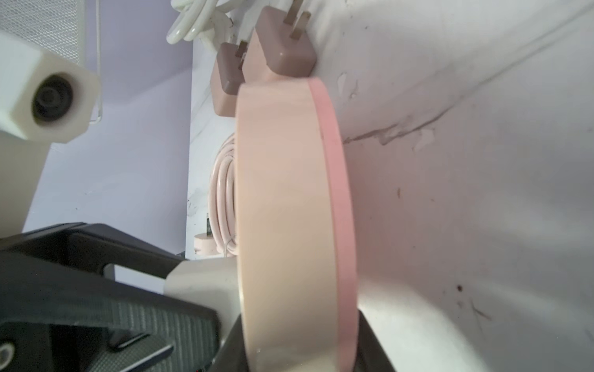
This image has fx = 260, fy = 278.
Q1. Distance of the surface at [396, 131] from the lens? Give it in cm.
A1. As far as I can tell, the surface at [396, 131] is 11.1 cm from the camera.

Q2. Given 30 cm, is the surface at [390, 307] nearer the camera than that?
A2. Yep

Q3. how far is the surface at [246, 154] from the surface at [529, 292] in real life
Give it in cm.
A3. The distance of the surface at [529, 292] from the surface at [246, 154] is about 9.1 cm.

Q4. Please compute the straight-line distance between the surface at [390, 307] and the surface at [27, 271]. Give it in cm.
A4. The distance of the surface at [390, 307] from the surface at [27, 271] is about 13.8 cm.

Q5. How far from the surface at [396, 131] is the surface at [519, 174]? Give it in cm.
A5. The 3D distance between the surface at [519, 174] and the surface at [396, 131] comes to 4.4 cm.

